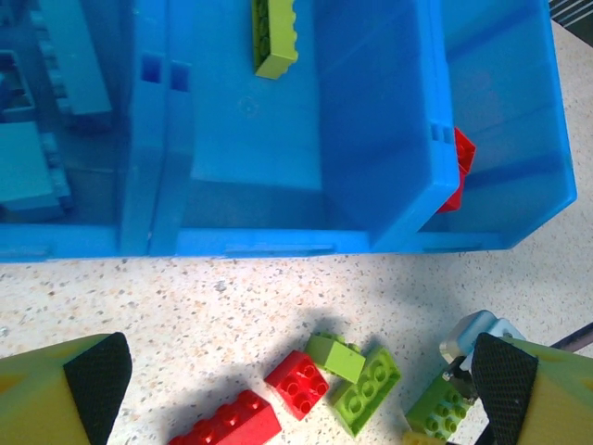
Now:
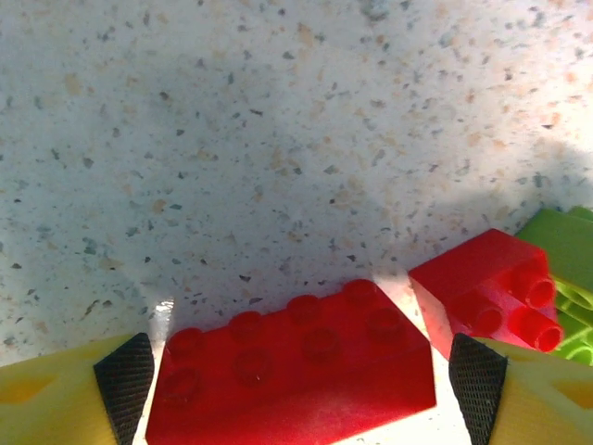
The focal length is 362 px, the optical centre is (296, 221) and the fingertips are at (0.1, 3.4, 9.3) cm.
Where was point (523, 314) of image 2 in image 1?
[305, 381]
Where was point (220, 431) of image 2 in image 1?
out of view
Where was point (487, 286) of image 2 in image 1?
[291, 373]
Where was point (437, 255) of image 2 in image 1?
[274, 368]
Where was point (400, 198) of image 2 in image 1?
[250, 350]
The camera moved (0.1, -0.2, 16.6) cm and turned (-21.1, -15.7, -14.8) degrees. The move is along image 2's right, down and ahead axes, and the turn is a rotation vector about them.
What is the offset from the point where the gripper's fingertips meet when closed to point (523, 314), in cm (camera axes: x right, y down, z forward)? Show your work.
Match in image 1: (305, 381)
Lens distortion: small
Without the rotation = (305, 381) rotated by (21.1, 15.7, 14.8) degrees = (379, 251)
Disparity in x = 379 - 523 = -144 px
Pixels from centre = 379 - 296 = 83 px
Depth = (focal length · move right - pixels from centre · move ahead) / disparity = (362 · 0.1 - 83 · 16.6) / (-144) = (36.2 - 1377.8) / (-144) = -1341.6 / (-144) = 9.3 cm
Right of the camera = (x - centre x) · depth / focal length = (523 - 296) · 9.3 / 362 = 5.8 cm
Down from the camera = (y - centre y) · depth / focal length = (314 - 221) · 9.3 / 362 = 2.4 cm
From the fingertips = (right, down, depth) - fingertips = (5.8, 2.4, 9.3) - (0.1, 3.4, 9.3) = (5.7, -1.0, 0.0) cm
Would the fingertips close on that exact spot? no
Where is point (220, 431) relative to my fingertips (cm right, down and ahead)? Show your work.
Match in image 1: out of view, so can't triangulate
Depth by eye ≈ 7.7 cm
Right of the camera = (x - centre x) · depth / focal length = (220 - 296) · 7.7 / 362 = -1.6 cm
Down from the camera = (y - centre y) · depth / focal length = (431 - 221) · 7.7 / 362 = 4.5 cm
From the fingertips = (right, down, depth) - fingertips = (-1.6, 4.5, 7.7) - (0.1, 3.4, 9.3) = (-1.7, 1.1, -1.6) cm
Would the fingertips close on that exact spot? yes
